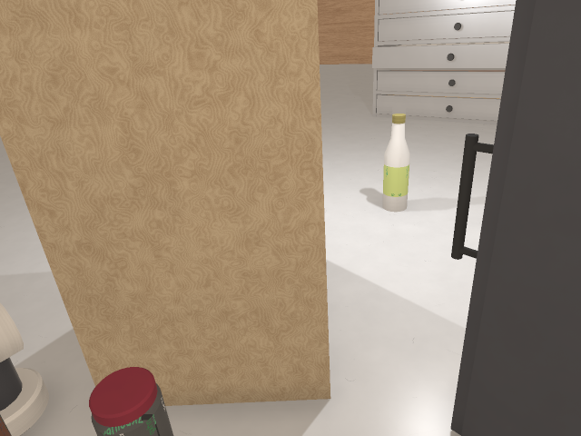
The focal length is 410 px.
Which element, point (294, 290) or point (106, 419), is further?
point (294, 290)

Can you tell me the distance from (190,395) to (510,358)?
37.6cm

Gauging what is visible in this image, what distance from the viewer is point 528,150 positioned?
306 mm

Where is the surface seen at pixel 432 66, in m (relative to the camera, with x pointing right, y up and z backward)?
(0.578, 0.615, -1.663)

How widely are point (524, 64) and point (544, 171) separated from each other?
79 millimetres

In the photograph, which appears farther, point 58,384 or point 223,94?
point 58,384

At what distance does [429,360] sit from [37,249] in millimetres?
884

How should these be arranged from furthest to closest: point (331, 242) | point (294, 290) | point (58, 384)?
point (331, 242) → point (58, 384) → point (294, 290)

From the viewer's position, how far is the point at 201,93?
36.1 centimetres

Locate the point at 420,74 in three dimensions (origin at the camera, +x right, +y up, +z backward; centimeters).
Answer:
(56.0, 61.9, -175.8)

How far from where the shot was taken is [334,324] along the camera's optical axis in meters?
0.653

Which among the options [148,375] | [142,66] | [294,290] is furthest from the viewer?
[294,290]

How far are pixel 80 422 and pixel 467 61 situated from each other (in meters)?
1.672

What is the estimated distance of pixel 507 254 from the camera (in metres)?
0.346

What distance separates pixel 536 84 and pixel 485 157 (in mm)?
1140

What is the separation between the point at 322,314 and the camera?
0.467 m

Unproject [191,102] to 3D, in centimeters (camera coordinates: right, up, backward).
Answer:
(-8.9, 10.3, -36.5)

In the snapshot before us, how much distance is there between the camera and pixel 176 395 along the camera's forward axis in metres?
0.525

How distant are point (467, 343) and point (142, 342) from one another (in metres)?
0.364

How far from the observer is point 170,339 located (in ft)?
1.589

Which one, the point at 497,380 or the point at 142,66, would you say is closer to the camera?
the point at 142,66

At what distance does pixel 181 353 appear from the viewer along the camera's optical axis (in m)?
0.494

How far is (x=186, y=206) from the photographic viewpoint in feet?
1.343
